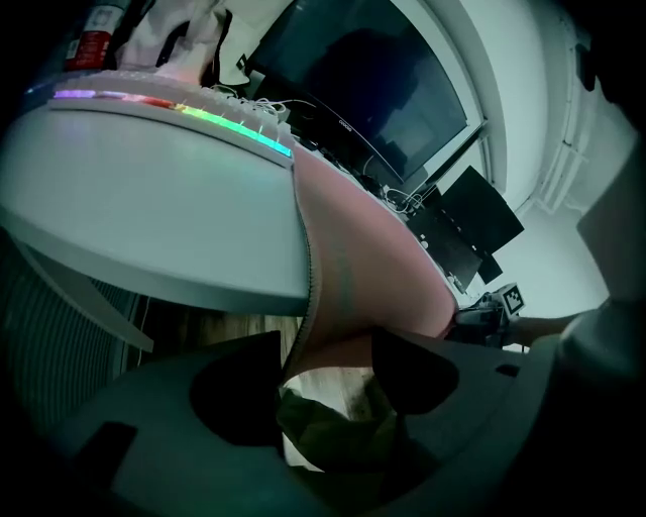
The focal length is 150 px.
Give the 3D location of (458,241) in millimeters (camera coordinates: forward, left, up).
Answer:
(540, -596, 66)

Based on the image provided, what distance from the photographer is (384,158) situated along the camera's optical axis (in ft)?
1.401

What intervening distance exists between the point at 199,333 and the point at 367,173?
1.030m

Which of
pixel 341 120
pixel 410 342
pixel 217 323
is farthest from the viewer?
pixel 217 323

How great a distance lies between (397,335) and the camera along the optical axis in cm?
6.4

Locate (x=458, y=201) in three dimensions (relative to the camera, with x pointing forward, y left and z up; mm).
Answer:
(534, -613, 251)

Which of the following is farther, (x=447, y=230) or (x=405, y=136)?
(x=447, y=230)

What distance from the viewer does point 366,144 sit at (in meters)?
0.390

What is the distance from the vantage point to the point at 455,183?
51.4cm

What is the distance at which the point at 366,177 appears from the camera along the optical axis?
51.5cm

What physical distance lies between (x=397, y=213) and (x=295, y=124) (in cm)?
50.9

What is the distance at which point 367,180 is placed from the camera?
51.0cm

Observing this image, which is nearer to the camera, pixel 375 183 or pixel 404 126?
pixel 404 126

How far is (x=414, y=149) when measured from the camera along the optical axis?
40.4 centimetres

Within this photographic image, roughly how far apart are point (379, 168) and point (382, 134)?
21.5 cm

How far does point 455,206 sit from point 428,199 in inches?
26.28

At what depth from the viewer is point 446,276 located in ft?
1.574
